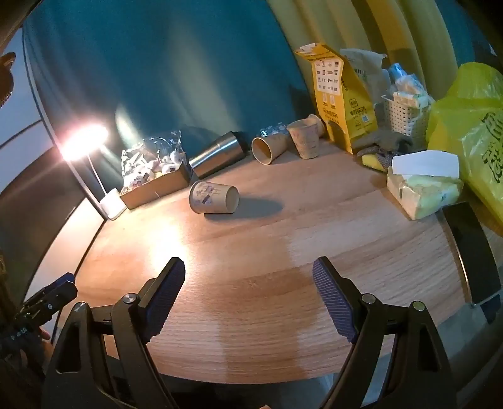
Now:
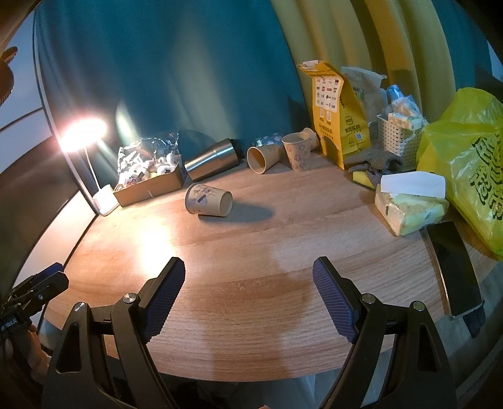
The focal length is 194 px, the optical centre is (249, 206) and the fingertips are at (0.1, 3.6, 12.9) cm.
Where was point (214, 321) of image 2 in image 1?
[227, 322]
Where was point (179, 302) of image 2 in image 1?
[190, 303]
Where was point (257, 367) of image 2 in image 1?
[272, 368]
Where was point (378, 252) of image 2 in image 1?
[395, 239]
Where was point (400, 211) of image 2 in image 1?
[415, 193]
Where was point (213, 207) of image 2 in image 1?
[219, 205]
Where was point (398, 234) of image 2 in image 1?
[414, 219]
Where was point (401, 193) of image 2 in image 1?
[414, 174]
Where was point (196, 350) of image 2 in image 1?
[210, 352]
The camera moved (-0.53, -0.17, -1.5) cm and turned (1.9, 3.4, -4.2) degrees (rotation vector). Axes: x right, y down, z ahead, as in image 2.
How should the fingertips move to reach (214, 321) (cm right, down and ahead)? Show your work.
In image 1: (227, 322)
Lens distortion: too large to triangulate
Depth ≈ 22.6 cm
Right of the camera ≈ -4.7 cm
Down from the camera ≈ 15.6 cm
From the fingertips = (right, down, depth) - fingertips = (-4.7, 15.6, 22.6) - (0.1, 3.6, 12.9) = (-4.8, 12.0, 9.7) cm
Between the fingers? no
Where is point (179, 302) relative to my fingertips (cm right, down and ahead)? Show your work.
In image 1: (190, 303)
Lens distortion: too large to triangulate
Depth ≈ 26.0 cm
Right of the camera ≈ -10.9 cm
Down from the camera ≈ 14.9 cm
From the fingertips = (right, down, depth) - fingertips = (-10.9, 14.9, 26.0) - (0.1, 3.6, 12.9) = (-11.0, 11.3, 13.1) cm
Between the fingers? no
